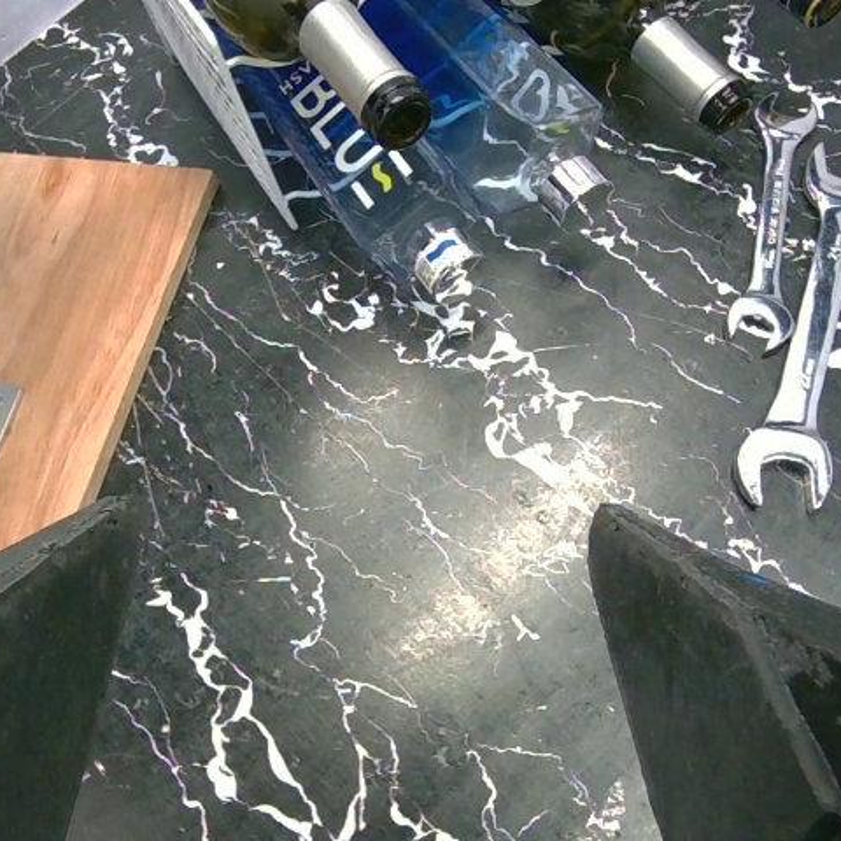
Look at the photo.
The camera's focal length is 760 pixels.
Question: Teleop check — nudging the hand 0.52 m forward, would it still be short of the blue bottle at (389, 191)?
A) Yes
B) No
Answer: B

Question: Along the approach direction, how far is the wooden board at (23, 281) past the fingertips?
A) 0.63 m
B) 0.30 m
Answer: B

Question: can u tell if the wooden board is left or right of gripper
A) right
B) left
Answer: B

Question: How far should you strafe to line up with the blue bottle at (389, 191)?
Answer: right: 0.01 m

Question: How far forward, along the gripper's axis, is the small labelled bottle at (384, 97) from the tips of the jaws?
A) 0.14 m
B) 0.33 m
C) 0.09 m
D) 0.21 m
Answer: D

